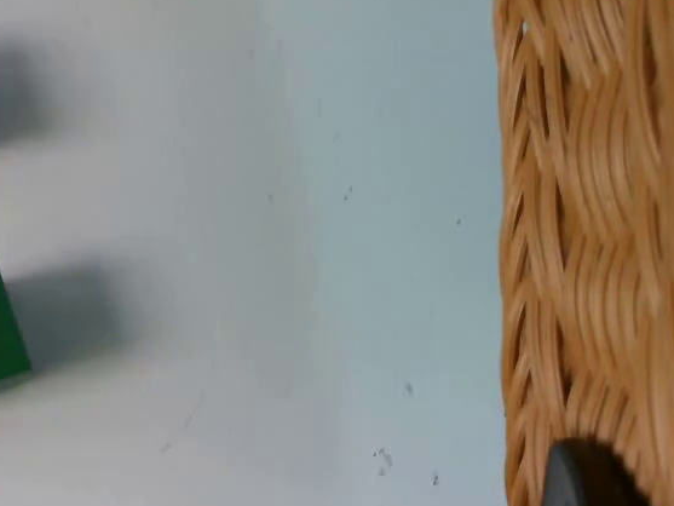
How far away from the viewer does the point at [130, 476] sit (cm)?
Answer: about 36.7 centimetres
farther from camera: the point at [67, 502] than the point at [245, 317]?
Answer: nope
Determine the distance from the point at [564, 90] to the point at [130, 476]. Measure in cm.
Answer: about 31.2 centimetres
What's the z-distance of the point at [249, 126] from the camera (cm)?
Answer: about 45.1 centimetres
Who's farther from the camera here, the point at [564, 90] or the point at [92, 421]?
Answer: the point at [92, 421]
how far is the point at [92, 421] from the point at [245, 317] in real life
Measure in cm.
Answer: about 9.6 centimetres
